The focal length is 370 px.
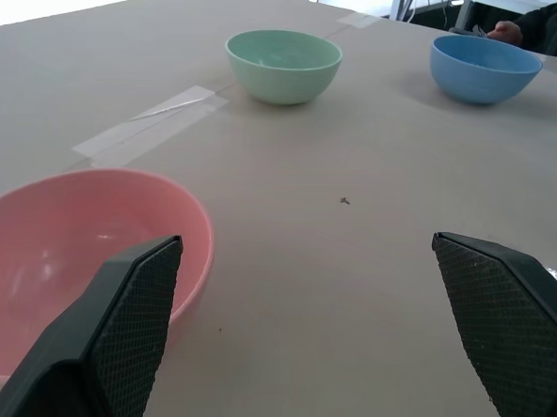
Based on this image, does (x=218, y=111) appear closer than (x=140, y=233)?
No

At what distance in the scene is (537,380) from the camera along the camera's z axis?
0.210 feet

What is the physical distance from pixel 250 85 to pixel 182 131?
0.09m

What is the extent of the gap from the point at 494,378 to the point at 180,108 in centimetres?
40.0

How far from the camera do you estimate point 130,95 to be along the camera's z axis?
43.2cm

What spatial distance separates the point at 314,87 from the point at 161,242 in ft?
1.15

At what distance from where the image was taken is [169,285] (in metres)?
0.09

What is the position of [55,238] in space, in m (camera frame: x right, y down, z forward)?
(-0.139, 0.018, 0.226)

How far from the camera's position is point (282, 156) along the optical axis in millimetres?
356

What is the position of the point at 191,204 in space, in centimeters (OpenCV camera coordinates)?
(-4.9, -0.2, 20.8)

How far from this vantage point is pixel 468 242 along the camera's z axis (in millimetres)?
89

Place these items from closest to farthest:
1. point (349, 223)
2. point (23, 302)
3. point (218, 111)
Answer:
point (23, 302)
point (349, 223)
point (218, 111)

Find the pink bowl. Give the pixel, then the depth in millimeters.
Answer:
(78,259), 231 millimeters

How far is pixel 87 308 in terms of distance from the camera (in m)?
0.06

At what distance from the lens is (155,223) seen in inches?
9.11

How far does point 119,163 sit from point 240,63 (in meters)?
0.16

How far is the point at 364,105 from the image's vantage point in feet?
1.50
